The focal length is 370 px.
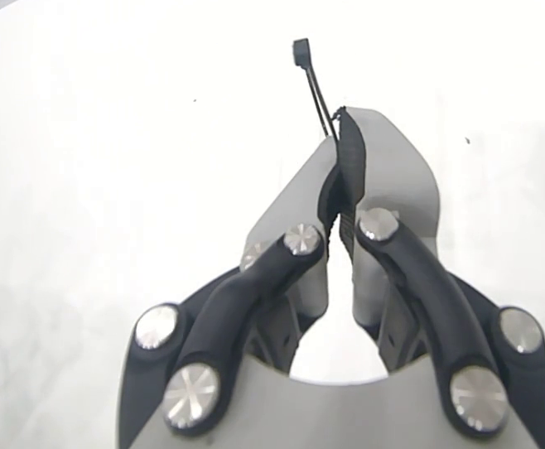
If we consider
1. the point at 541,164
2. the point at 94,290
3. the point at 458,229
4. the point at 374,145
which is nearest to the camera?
the point at 374,145

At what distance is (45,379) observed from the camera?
46.5cm

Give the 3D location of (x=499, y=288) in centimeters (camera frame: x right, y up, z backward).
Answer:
(12.5, -3.7, -19.4)

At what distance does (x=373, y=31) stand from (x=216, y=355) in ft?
0.804

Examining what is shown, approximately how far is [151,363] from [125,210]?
1.153ft

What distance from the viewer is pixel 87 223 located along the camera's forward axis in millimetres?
443

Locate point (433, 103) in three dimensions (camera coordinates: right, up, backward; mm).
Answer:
(104, 78, -215)

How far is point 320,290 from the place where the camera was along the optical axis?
0.094 m

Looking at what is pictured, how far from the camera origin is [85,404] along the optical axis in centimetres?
42.7

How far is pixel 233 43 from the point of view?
12.82 inches

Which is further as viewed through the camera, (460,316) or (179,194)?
(179,194)

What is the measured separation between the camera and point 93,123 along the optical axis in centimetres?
44.3

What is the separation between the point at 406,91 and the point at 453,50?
42mm

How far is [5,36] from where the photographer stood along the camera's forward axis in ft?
1.822

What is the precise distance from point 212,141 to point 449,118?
0.685 feet

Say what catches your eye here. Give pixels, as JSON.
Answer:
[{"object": "thin black plastic zip tie", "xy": [310, 81]}]

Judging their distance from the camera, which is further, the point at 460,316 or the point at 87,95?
the point at 87,95

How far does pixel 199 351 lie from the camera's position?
0.243 ft
